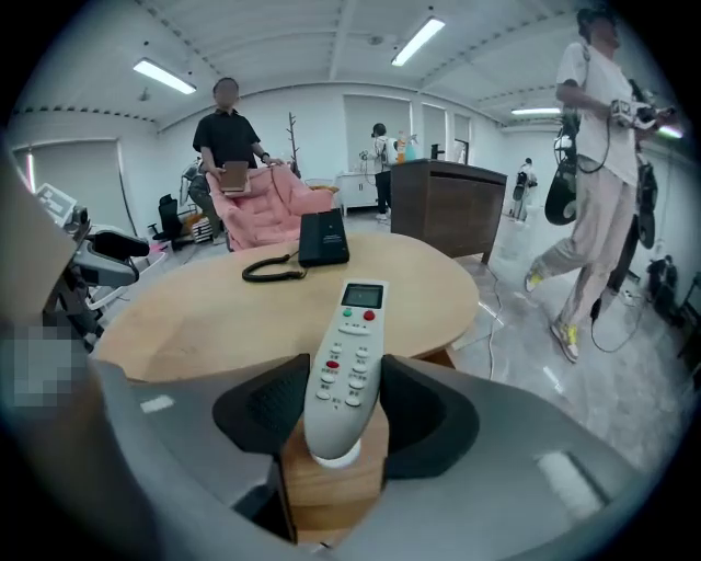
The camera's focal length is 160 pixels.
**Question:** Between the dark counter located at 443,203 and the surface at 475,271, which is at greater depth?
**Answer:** the surface at 475,271

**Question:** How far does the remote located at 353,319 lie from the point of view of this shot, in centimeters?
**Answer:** 11 centimeters

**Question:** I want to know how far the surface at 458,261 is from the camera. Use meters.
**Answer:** 1.29 meters

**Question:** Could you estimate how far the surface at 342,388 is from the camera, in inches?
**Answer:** 3 inches

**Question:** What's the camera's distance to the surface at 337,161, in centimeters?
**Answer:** 286 centimeters

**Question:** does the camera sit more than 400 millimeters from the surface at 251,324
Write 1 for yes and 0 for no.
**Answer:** 0

